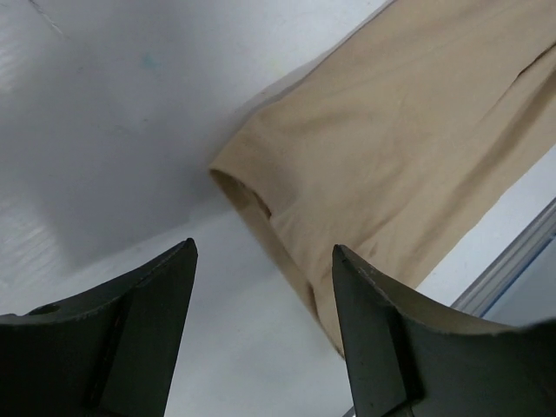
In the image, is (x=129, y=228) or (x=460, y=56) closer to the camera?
(x=129, y=228)

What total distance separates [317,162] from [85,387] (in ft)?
0.50

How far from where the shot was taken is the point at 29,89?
0.12 m

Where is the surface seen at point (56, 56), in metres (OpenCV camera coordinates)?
(-0.076, -0.053, 0.115)

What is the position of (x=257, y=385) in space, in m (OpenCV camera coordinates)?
(-0.014, 0.128, 0.248)

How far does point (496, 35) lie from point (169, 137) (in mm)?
227

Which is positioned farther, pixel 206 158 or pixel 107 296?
pixel 206 158

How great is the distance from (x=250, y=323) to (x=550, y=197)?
0.40 m

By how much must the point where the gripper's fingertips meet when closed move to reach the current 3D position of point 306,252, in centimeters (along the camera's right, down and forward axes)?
(2.5, 0.9, 7.0)

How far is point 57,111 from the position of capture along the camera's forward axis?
0.399ft

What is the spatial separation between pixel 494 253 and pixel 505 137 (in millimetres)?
153

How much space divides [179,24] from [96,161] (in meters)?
0.06

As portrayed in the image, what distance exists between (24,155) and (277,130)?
4.19 inches

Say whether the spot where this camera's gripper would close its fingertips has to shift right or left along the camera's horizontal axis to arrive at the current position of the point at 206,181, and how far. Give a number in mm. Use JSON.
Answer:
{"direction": "left", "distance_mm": 28}

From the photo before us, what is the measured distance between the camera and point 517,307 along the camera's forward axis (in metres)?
0.48

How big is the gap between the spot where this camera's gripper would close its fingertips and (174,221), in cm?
4.7

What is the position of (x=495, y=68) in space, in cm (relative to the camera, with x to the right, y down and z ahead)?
(15.5, -10.1, 23.8)

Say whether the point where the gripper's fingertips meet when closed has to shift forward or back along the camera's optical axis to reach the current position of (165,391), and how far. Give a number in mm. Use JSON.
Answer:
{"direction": "back", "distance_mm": 36}

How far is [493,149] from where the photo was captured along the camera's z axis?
281mm

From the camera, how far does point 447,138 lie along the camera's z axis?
244mm

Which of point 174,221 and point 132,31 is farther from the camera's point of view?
point 174,221

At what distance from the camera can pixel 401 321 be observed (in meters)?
0.07

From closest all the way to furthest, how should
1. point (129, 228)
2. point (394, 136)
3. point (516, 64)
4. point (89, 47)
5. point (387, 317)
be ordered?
point (387, 317)
point (89, 47)
point (129, 228)
point (394, 136)
point (516, 64)

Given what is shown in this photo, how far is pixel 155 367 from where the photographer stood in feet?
0.34

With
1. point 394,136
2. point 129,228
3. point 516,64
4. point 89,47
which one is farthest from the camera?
point 516,64

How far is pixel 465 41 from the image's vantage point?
0.701 feet

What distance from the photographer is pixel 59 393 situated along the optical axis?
0.06 m
